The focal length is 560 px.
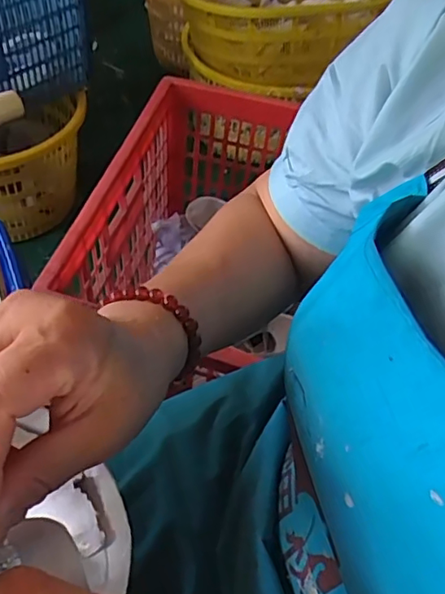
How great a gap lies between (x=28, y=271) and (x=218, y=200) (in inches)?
20.29

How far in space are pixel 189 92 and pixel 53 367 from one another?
3.386ft

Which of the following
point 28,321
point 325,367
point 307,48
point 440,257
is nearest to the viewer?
point 28,321

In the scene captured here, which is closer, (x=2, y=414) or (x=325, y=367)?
(x=2, y=414)

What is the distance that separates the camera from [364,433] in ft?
0.74

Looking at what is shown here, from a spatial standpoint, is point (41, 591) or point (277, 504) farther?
point (277, 504)

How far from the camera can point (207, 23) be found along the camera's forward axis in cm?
134.8

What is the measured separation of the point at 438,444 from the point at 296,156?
0.21 meters

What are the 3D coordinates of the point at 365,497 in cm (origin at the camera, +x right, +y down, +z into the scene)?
(5.8, 8.2, 22.6)

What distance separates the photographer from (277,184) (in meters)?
0.38

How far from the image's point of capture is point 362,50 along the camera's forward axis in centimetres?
29.5

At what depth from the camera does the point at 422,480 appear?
0.663ft

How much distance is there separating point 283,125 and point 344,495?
3.459ft

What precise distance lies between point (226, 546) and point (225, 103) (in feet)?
3.06

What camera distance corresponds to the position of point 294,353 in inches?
11.65

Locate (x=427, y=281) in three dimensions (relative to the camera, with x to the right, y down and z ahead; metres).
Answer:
(0.084, -0.006, 0.229)

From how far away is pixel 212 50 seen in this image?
4.789 feet

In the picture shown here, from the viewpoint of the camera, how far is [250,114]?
1.17m

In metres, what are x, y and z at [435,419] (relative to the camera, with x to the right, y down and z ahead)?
(0.075, 0.043, 0.196)

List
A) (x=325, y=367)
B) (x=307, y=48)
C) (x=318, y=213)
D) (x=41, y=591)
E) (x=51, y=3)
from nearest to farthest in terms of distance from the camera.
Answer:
(x=41, y=591), (x=325, y=367), (x=318, y=213), (x=51, y=3), (x=307, y=48)

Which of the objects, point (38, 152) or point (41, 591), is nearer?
point (41, 591)

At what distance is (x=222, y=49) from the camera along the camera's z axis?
4.631 feet

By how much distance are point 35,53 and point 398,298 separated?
1.24 metres
